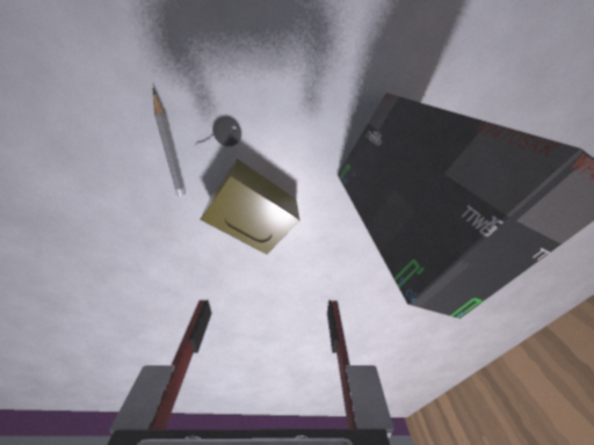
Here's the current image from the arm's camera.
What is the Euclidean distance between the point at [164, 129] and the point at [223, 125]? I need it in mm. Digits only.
48
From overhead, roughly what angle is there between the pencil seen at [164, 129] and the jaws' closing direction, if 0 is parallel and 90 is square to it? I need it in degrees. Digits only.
88
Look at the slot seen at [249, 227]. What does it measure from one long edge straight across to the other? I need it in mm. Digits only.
21
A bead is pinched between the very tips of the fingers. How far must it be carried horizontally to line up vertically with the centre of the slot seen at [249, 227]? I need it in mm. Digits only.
23
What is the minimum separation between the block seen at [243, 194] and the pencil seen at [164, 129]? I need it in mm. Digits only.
23
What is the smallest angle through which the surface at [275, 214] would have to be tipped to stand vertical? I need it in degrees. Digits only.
89
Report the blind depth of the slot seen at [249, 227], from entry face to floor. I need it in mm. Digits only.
3
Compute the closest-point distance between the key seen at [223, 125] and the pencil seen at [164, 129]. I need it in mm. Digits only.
18
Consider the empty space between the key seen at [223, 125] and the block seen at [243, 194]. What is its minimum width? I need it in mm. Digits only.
13
